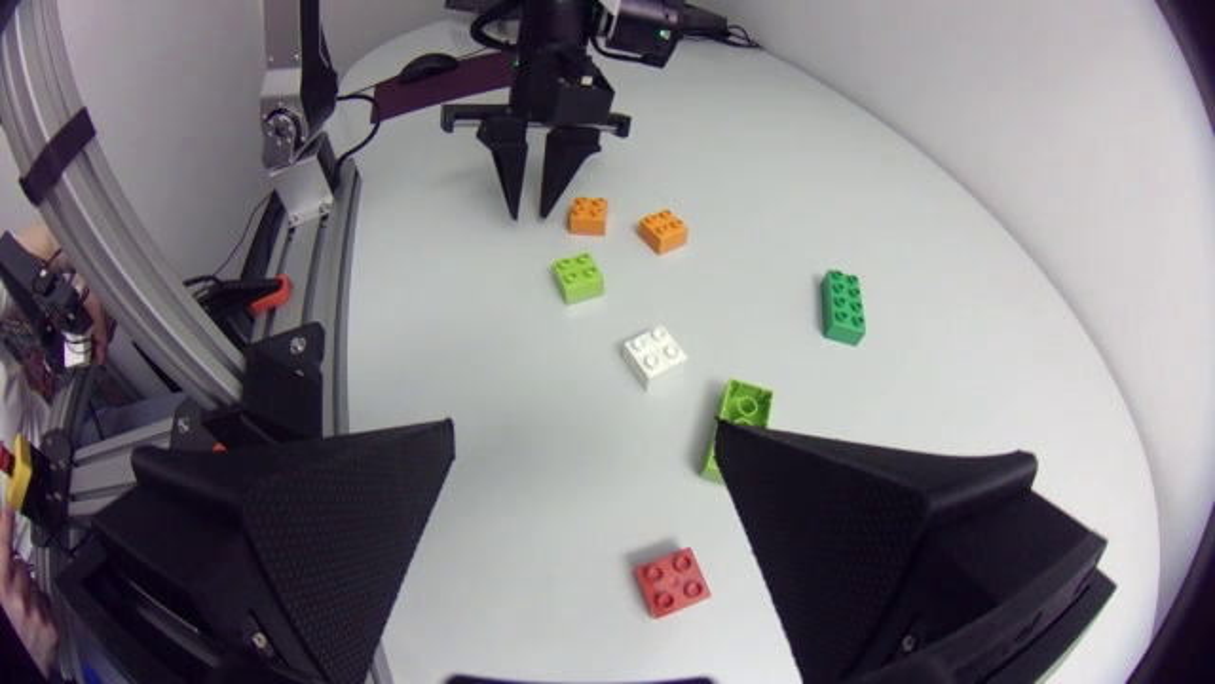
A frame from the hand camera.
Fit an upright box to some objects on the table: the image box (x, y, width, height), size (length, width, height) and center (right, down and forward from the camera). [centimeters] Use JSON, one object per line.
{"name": "white toy brick", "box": [621, 325, 66, 65], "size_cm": [3.3, 3.1, 2.2], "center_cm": [3.0, 1.3, 29.0]}
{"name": "lime green toy brick", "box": [552, 253, 52, 51], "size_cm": [3.2, 3.1, 2.3], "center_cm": [-2.3, -4.7, 33.2]}

